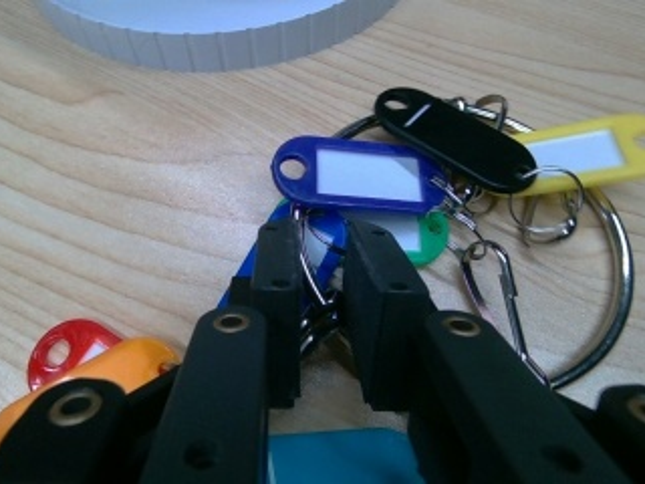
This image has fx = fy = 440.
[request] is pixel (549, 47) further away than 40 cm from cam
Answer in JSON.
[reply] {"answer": false}
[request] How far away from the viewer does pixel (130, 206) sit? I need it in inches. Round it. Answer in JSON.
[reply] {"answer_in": 5}
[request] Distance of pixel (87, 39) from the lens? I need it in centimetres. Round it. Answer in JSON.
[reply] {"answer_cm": 15}
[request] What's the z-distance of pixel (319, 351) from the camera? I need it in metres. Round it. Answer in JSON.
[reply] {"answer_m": 0.10}
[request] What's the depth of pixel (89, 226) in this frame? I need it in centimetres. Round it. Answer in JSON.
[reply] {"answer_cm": 12}
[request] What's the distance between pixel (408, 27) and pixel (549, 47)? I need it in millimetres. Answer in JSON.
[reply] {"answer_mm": 49}
